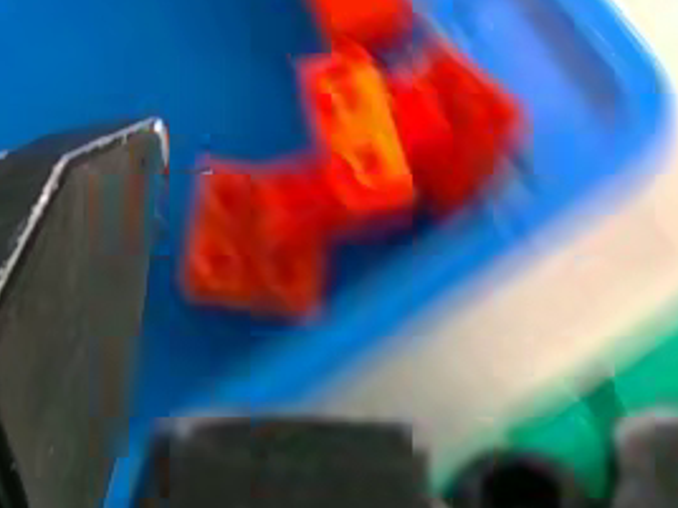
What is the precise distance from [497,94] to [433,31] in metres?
0.03

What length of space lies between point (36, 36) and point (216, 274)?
0.267 ft

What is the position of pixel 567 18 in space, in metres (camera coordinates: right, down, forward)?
(0.054, -0.055, 0.226)

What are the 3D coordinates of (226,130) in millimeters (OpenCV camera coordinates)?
(-26, -29, 234)

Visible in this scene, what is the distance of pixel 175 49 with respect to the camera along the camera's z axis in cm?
24.2

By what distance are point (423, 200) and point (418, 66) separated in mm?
30

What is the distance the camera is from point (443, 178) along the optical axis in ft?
0.69

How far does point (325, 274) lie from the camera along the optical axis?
0.714 ft

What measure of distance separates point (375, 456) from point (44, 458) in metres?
0.03

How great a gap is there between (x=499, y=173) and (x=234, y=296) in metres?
0.06

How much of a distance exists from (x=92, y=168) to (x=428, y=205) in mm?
138

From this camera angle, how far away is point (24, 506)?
68mm

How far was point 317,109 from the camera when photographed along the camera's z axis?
0.21 m

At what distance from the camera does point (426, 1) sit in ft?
0.76

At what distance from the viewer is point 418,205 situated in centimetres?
21.4

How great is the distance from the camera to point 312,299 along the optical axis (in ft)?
0.70

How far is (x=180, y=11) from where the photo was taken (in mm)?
244

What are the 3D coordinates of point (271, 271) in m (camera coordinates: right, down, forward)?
(-0.014, 0.003, 0.211)
